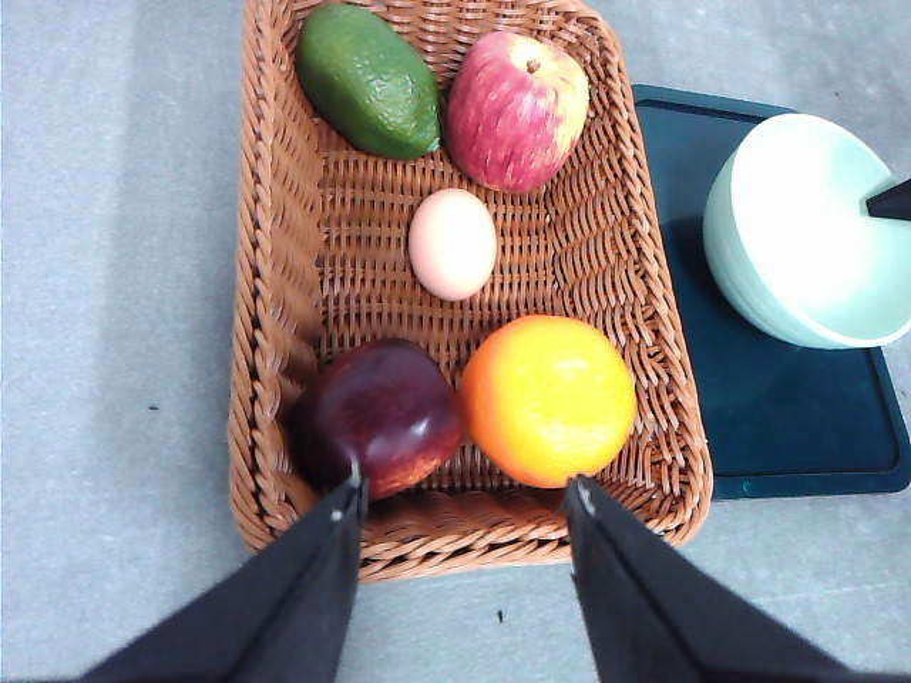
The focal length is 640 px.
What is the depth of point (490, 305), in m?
0.344
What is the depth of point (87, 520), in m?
0.267
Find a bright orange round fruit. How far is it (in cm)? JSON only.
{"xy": [548, 394], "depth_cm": 26.5}
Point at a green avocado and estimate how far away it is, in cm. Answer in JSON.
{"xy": [365, 78], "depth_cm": 30.8}
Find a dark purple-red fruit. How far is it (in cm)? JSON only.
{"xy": [380, 411], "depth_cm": 24.4}
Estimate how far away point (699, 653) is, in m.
0.072
